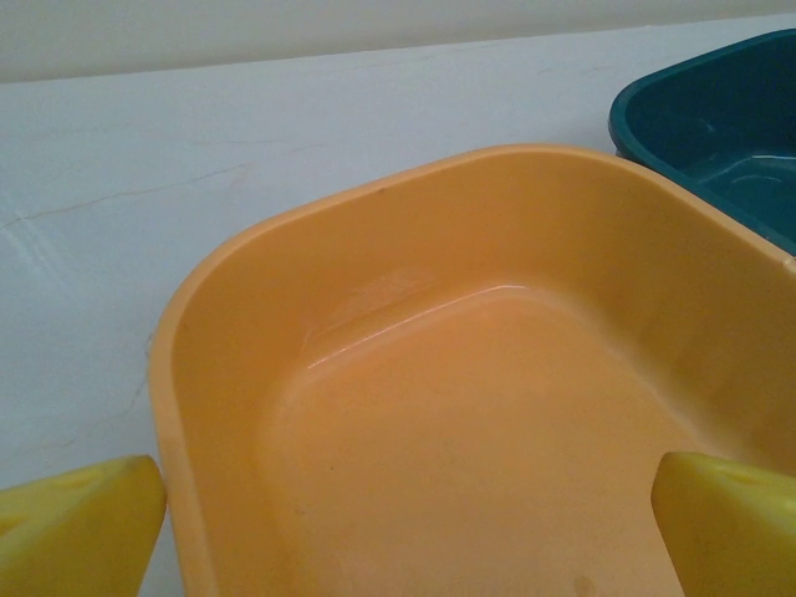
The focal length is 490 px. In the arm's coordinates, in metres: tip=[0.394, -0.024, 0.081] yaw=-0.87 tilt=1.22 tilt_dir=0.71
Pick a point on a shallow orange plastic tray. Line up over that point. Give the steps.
Shallow orange plastic tray: at (427, 382)
Spot straight below the gripper: (412, 574)
Gap right in the picture ≈ 0.007 m
Gap up in the picture ≈ 0.064 m
Picture right, in the arm's axes = (cos(yaw), sin(yaw)) = (cos(-0.87), sin(-0.87)) = (0.645, -0.764)
Picture up, in the arm's axes = (-sin(yaw), cos(yaw)) = (0.764, 0.645)
Move = gap right · picture right + gap up · picture up = 0.007 · (0.645, -0.764) + 0.064 · (0.764, 0.645) = (0.053, 0.036) m
Target = tip + move = (0.394, -0.024) + (0.053, 0.036) = (0.447, 0.012) m
Distance to move = √(0.053² + 0.036²) = 0.064 m
Lined up to begin with (within 0.02 m)? 0.064 ≥ 0.02, so no
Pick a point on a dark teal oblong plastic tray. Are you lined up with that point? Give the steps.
Dark teal oblong plastic tray: at (709, 121)
Spot straight below the gripper: (412, 574)
Gap right in the picture ≈ 0.148 m
Gap up in the picture ≈ 0.185 m
Picture right, in the arm's axes = (cos(yaw), sin(yaw)) = (cos(-0.87), sin(-0.87)) = (0.645, -0.764)
Picture up, in the arm's axes = (-sin(yaw), cos(yaw)) = (0.764, 0.645)
Move = gap right · picture right + gap up · picture up = 0.148 · (0.645, -0.764) + 0.185 · (0.764, 0.645) = (0.237, 0.006) m
Target = tip + move = (0.394, -0.024) + (0.237, 0.006) = (0.631, -0.018) m
Distance to move = √(0.237² + 0.006²) = 0.237 m
Lined up (within 0.02 m)? 0.237 ≥ 0.02, so no
